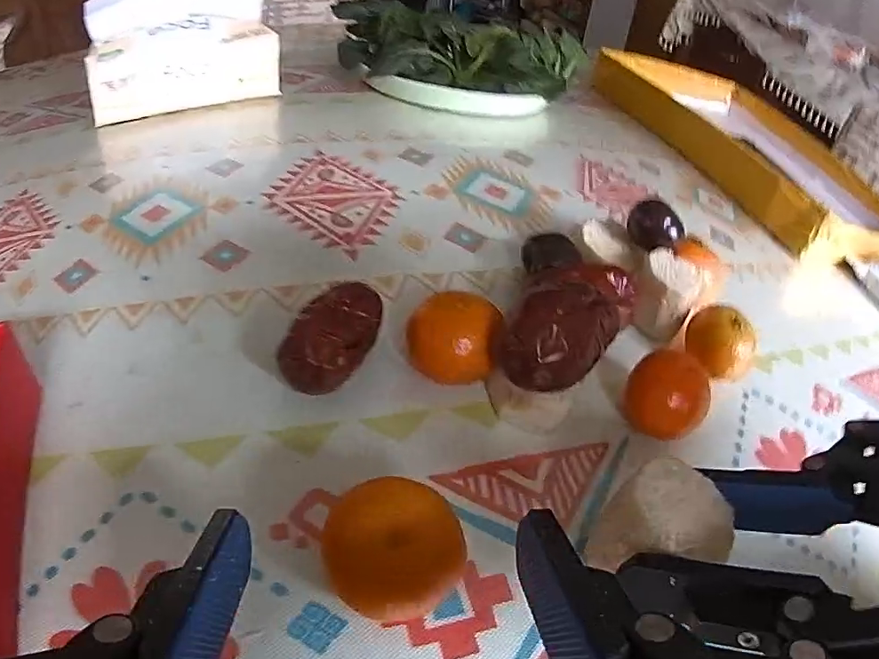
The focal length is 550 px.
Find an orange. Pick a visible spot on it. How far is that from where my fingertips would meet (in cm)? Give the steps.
Where the fingertips would meet: pixel (383, 519), depth: about 13.1 cm
Orange: pixel (394, 547), depth: about 12.1 cm
Ahead = object depth - fingertip depth = 12.1 - 13.1 = -1.0 cm
Right of the fingertips: about 0.2 cm
Down from the fingertips: about 0.4 cm
Straight-line distance = sqrt(ahead^2 + right^2 + down^2) = sqrt((-1.0)^2 + 0.2^2 + 0.4^2) = 1.1 cm
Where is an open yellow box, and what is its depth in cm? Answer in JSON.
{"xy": [743, 161], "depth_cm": 32.0}
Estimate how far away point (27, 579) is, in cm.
12.8
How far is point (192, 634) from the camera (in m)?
0.078
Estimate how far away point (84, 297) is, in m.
0.207
